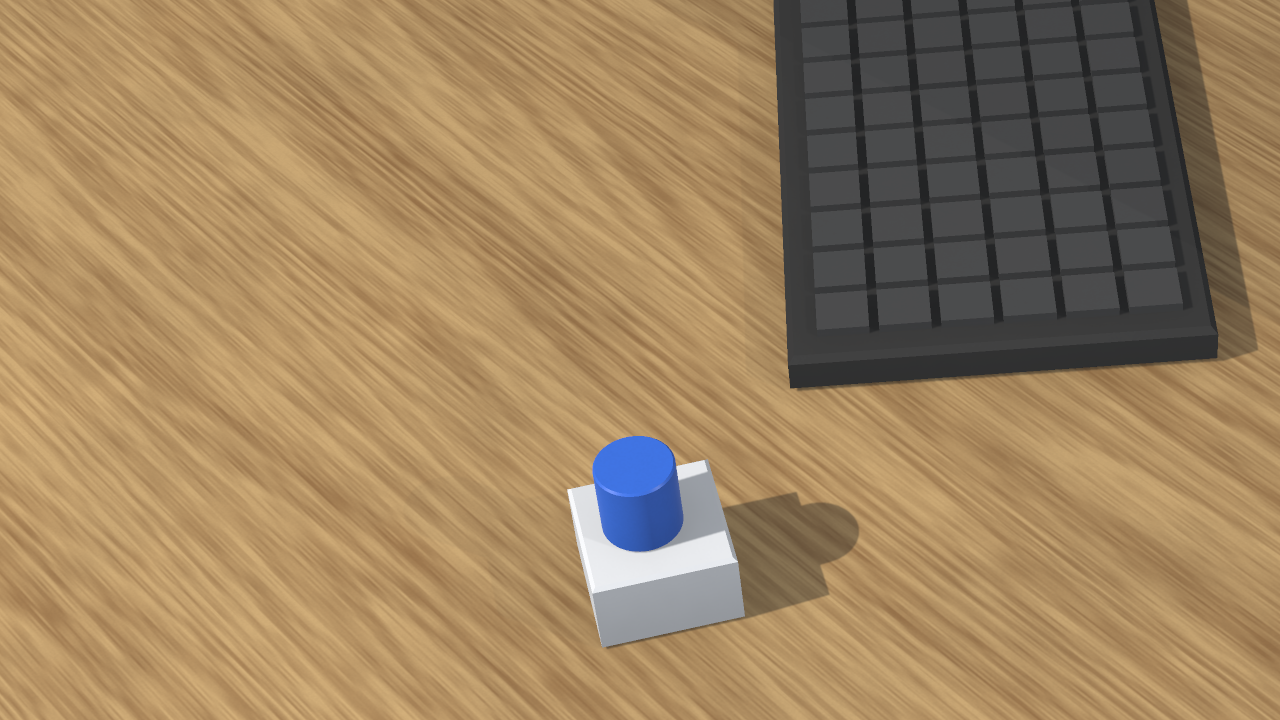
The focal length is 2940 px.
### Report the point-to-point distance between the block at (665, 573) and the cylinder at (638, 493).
around 26 millimeters

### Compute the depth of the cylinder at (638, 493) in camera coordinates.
around 815 millimeters

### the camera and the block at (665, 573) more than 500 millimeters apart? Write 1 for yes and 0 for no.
1

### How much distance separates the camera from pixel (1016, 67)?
around 980 millimeters

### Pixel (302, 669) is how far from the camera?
around 848 millimeters

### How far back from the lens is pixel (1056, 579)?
around 841 millimeters

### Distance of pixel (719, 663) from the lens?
around 833 millimeters

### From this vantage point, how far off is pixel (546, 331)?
around 938 millimeters

